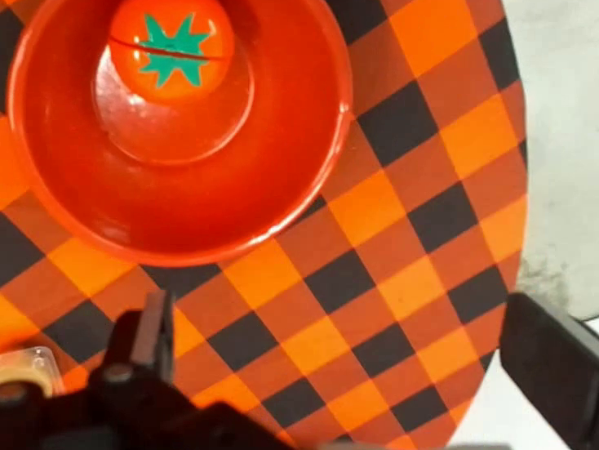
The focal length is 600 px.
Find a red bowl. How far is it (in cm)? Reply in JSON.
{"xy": [173, 214], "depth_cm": 33.4}
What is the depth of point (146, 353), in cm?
12.5
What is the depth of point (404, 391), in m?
0.470
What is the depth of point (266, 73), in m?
0.316
